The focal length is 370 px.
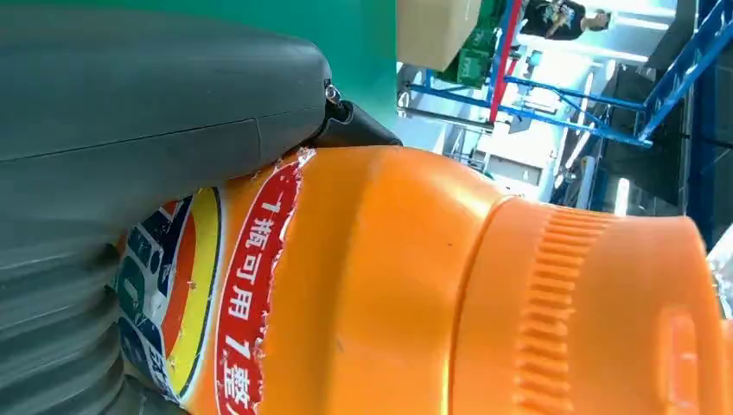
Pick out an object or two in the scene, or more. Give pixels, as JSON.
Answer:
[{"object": "bottle", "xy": [416, 286]}]

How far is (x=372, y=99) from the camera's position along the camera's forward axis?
0.750 metres

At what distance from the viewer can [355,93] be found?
0.671 metres
